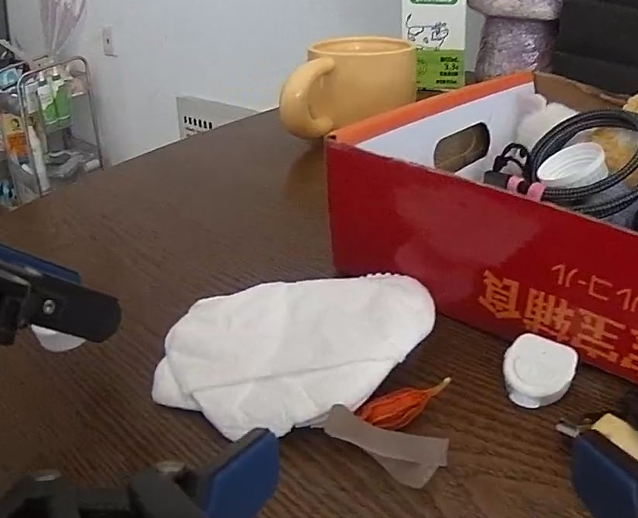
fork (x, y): Fork not visible.
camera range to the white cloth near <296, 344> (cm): 22
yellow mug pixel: <362, 83>
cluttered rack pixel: <34, 124>
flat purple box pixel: Not in frame.
